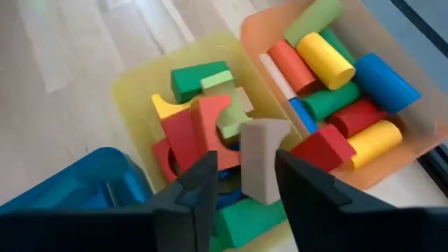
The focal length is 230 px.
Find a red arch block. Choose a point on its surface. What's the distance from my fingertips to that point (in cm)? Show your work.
Where the fingertips would meet: at (245, 165), depth ≈ 10.9 cm
Red arch block: at (207, 107), depth ≈ 18.8 cm
Forward = object depth - fingertip depth = 18.8 - 10.9 = 7.9 cm
Right of the fingertips ≈ -2.4 cm
Down from the fingertips ≈ -3.4 cm
Distance = sqrt(forward^2 + right^2 + down^2) = sqrt(7.9^2 + (-2.4)^2 + (-3.4)^2) = 8.9 cm
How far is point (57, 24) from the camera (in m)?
0.30
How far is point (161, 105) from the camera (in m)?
0.23
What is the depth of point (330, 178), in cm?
7.6
